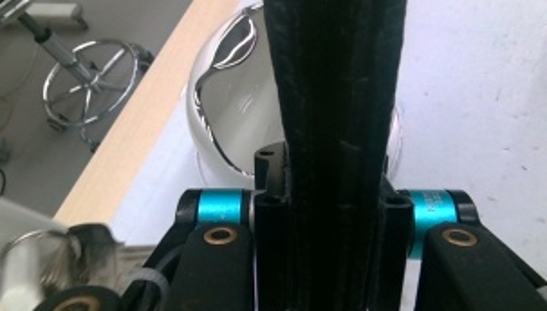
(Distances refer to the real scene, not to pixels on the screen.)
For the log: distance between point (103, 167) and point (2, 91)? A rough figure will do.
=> 148 centimetres
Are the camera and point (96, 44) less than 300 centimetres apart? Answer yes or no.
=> yes
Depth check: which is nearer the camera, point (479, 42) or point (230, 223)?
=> point (230, 223)
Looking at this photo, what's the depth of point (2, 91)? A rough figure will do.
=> 154 centimetres
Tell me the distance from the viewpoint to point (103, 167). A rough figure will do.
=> 38 centimetres
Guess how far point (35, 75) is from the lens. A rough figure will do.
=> 153 centimetres
